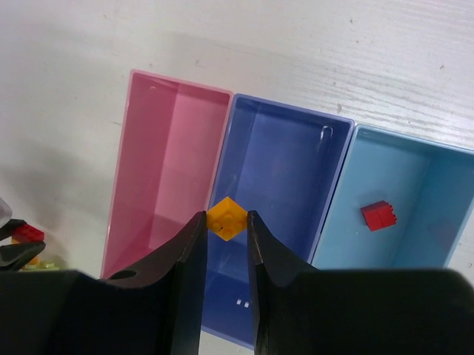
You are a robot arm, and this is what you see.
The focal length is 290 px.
**Tapping the red lego at (379, 216) on its left side as the camera sees it: will that move the red lego at (379, 216) away from the yellow-orange lego at (226, 217)? Format: JSON**
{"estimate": "yes"}

**Imagine a barrier running down the right edge of the frame. Which would be nearer to it sideways, the yellow-orange lego at (226, 217) or the red lego at (379, 216)? Format: JSON**
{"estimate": "the red lego"}

**If I tell someone to run a cable straight from the camera to one object, which needs more cable, the yellow-orange lego at (226, 217) or the red lego at (379, 216)? Format: JSON**
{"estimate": "the red lego"}

**If depth keying removed only the more distant of the yellow-orange lego at (226, 217) and the red lego at (379, 216), would the red lego at (379, 216) stay in the picture? Format: JSON**
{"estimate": "no"}

